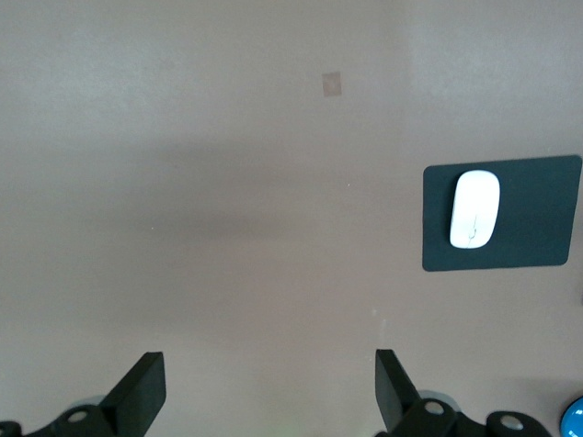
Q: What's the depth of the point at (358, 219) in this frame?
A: The camera depth at the point at (358, 219) is 526 mm.
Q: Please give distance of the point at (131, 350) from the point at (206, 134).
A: As the crow flies, the point at (131, 350) to the point at (206, 134) is 418 mm.
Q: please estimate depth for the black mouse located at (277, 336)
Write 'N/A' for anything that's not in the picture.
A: N/A
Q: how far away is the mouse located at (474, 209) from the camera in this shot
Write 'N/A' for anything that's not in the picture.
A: The camera sees the mouse located at (474, 209) at a depth of 484 mm.
